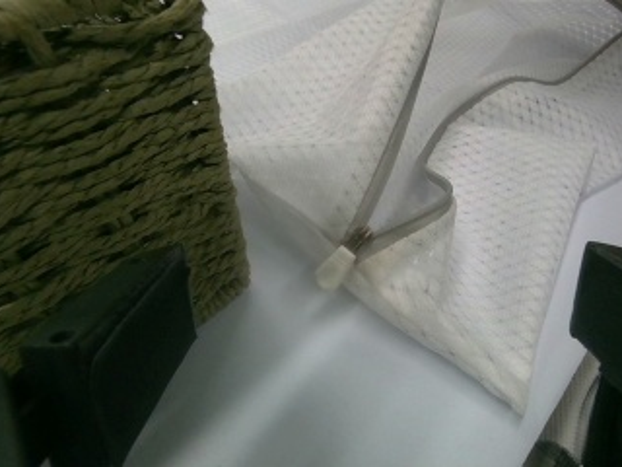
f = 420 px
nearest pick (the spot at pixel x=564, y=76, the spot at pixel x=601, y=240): The spot at pixel x=601, y=240.
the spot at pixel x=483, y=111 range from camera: 268 millimetres.
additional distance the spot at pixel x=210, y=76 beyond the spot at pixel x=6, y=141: 24 millimetres.
